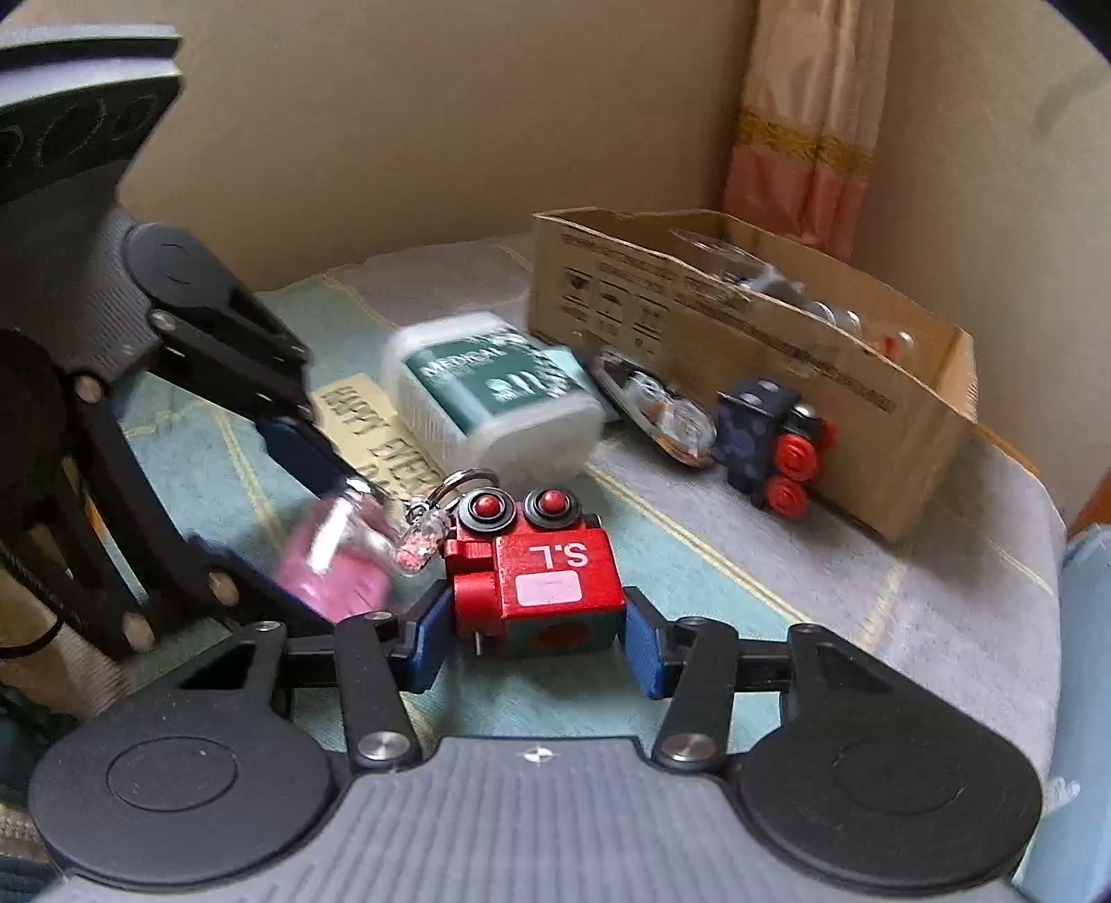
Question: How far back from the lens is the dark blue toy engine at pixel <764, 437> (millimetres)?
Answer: 197 millimetres.

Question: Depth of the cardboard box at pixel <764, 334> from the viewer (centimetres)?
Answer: 20.8 centimetres.

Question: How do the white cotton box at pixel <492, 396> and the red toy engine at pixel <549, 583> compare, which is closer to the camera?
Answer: The red toy engine.

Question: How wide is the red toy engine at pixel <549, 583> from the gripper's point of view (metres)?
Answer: 0.044 metres.

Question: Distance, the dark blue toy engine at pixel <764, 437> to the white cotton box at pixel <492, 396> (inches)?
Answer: 4.4 inches.

